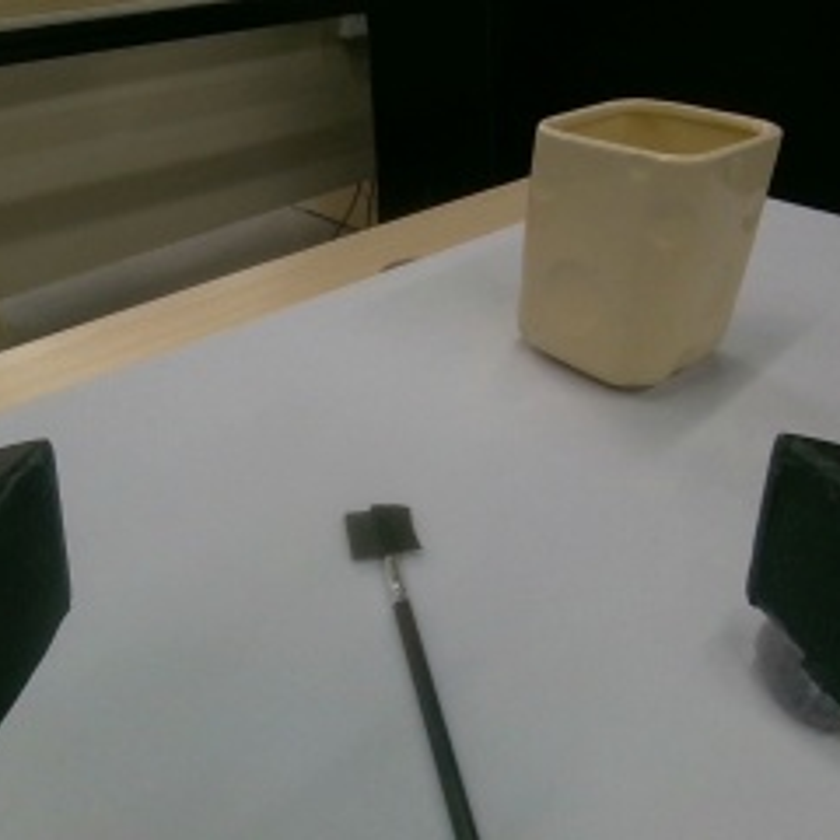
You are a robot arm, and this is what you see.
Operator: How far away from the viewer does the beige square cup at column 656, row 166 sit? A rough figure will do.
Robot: 0.29 m
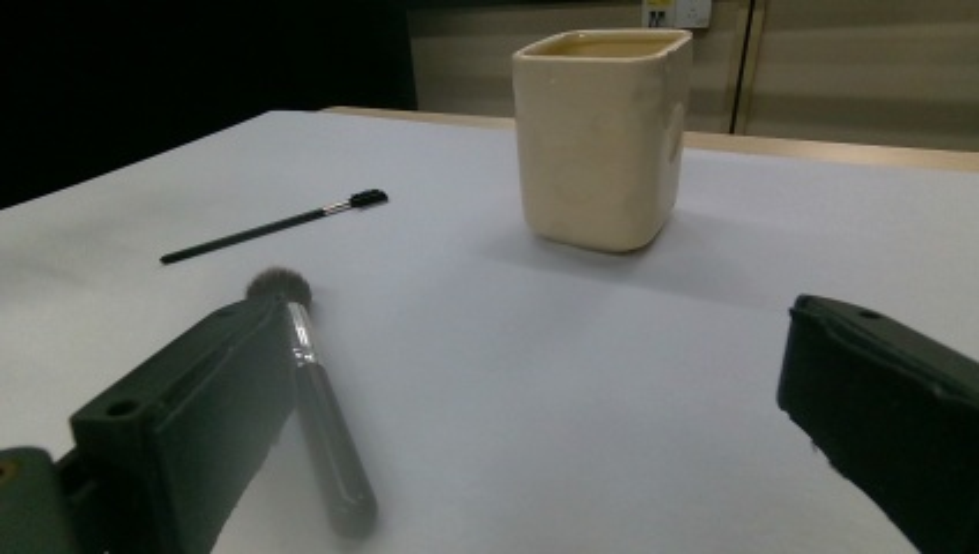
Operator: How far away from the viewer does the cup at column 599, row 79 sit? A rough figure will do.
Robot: 0.24 m
